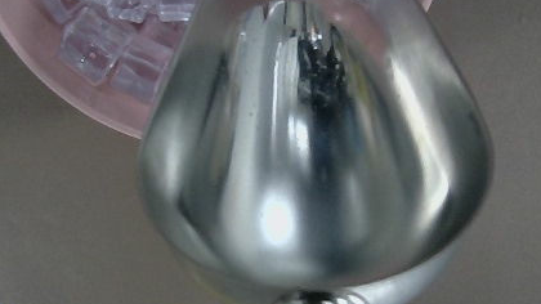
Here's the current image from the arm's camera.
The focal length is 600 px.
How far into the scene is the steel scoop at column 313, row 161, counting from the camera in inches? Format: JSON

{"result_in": 4.7}

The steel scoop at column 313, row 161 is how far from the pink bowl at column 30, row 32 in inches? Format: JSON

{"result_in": 7.5}

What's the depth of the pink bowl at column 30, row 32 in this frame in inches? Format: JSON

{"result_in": 10.1}

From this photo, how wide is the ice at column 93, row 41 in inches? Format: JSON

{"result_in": 1.0}

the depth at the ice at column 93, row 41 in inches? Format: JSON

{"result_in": 10.9}

